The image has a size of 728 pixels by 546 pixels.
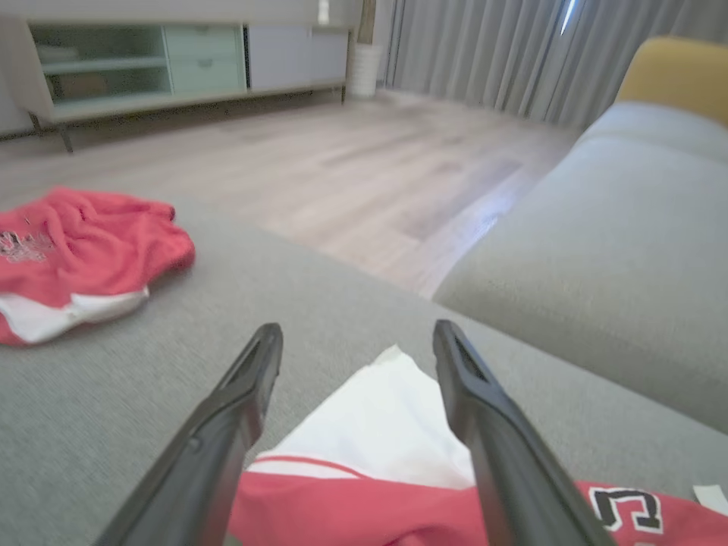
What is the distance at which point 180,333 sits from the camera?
26.7cm

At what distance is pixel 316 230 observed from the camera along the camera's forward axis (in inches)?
47.88

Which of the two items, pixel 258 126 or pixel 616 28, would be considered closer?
pixel 258 126

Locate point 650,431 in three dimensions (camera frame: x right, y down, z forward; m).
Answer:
(0.200, 0.110, 0.253)

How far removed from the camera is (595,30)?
2.73m

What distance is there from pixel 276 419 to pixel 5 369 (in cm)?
18.4

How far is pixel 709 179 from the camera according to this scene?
0.86 meters

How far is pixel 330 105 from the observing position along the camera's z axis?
281.2 centimetres

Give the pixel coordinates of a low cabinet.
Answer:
(117, 69)

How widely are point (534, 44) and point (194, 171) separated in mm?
2783

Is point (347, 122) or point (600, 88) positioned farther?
point (600, 88)

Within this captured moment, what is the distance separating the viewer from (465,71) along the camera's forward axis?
331.2cm

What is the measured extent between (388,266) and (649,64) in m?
2.02

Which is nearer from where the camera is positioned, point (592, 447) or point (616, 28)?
point (592, 447)

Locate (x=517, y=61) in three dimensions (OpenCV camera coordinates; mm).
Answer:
(1207, -1662, 3078)

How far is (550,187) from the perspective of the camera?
0.74 metres

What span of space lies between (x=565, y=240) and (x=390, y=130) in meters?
2.00

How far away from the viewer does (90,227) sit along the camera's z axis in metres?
0.32
